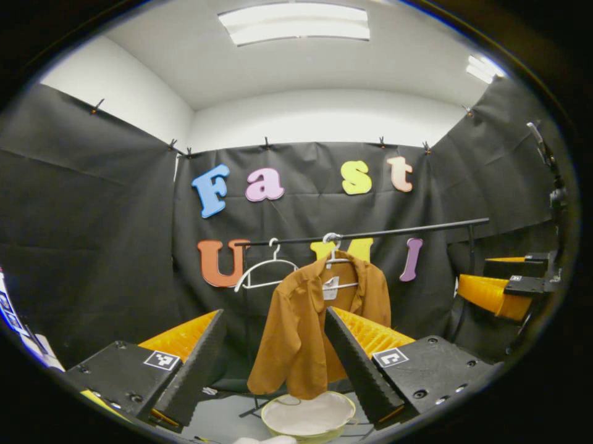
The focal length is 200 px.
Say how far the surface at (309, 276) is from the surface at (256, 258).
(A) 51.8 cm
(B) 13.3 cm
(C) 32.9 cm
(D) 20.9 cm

A

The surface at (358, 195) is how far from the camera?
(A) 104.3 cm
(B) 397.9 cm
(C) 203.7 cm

A

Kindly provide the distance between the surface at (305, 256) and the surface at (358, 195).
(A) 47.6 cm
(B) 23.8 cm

A

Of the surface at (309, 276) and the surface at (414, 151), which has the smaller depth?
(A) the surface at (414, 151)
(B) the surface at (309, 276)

B

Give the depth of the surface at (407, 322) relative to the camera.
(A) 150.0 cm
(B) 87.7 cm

B

